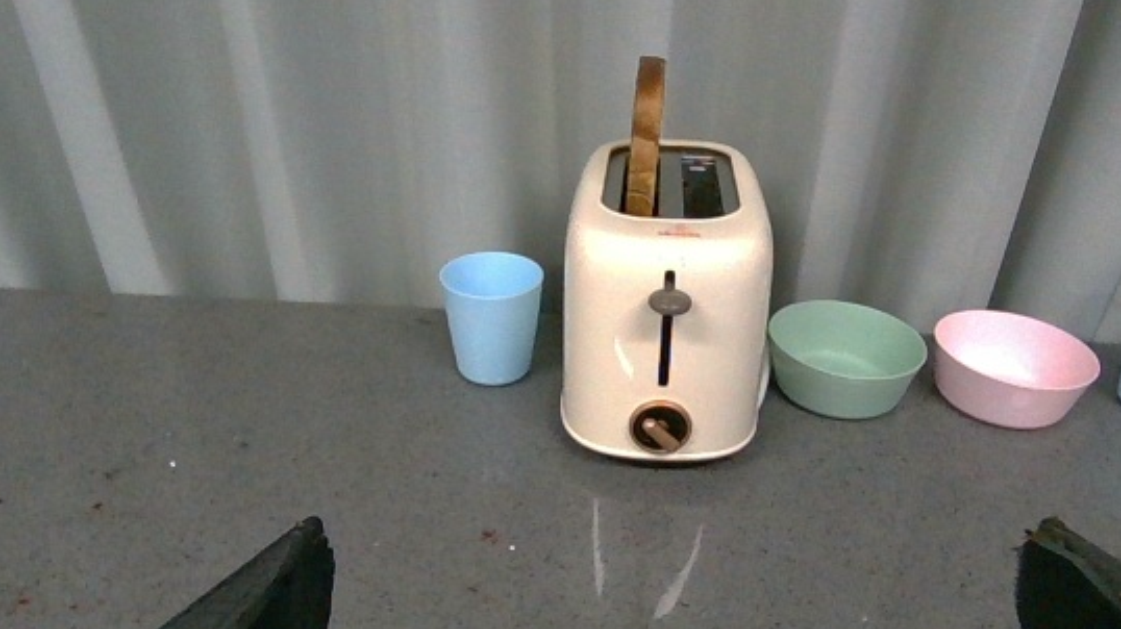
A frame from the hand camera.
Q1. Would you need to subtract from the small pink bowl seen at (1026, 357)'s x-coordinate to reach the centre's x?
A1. yes

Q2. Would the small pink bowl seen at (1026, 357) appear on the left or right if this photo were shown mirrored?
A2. left

